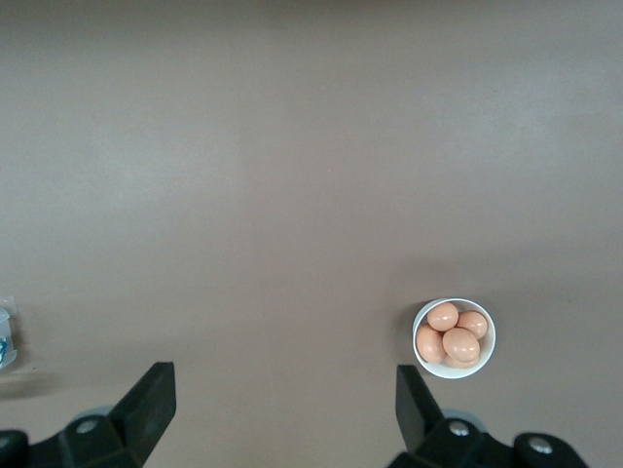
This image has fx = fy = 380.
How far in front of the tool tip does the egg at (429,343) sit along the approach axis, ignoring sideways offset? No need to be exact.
about 14 in
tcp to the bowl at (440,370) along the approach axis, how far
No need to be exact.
about 14 in
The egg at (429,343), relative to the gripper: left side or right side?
right
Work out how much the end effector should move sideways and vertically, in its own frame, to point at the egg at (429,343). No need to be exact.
right by 7 in, down by 5 in
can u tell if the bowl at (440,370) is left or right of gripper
right
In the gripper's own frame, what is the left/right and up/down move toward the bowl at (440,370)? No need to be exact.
right by 8 in, down by 7 in
